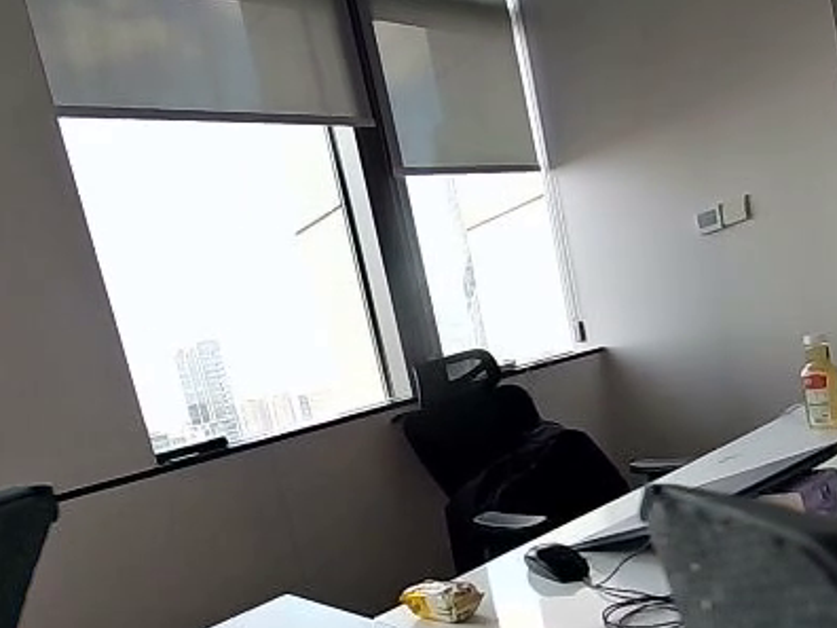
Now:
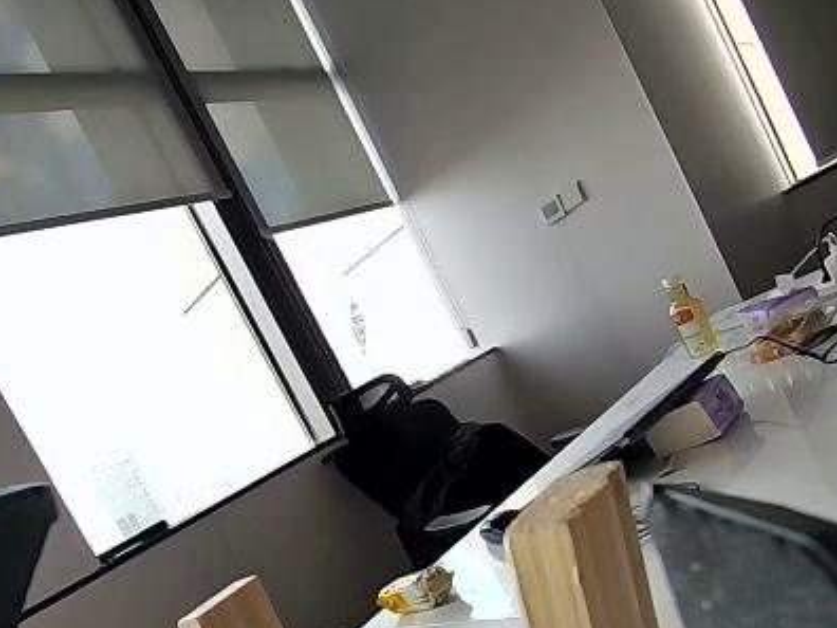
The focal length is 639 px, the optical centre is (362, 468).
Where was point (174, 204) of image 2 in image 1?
[314, 121]
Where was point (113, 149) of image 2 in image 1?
[269, 50]
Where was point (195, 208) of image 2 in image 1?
[334, 130]
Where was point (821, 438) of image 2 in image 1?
out of view
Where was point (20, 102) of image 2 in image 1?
out of view
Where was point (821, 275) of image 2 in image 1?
out of view
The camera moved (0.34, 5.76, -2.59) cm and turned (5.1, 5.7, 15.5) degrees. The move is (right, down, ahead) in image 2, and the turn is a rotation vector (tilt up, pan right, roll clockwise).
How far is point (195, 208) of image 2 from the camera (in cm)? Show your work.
Same point in image 1: (334, 130)
Lens distortion: small
With the camera's turn undone = (334, 130) rotated by (-5.1, -5.7, -15.5) degrees = (193, 222)
Disparity in y = 222 - 208 = 14 px
Pixels from centre = 222 - 468 = -246 px
Depth = (focal length * move down - pixels from centre * move ahead) / disparity = (639 * 5.76 - (-246) * (-2.59)) / 14 = (3680.64 - 637.14) / 14 = 3043.5 / 14 = 217.4 cm
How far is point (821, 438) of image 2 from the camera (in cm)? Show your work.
Same point in image 1: out of view, so can't triangulate
Depth ~ 71.2 cm
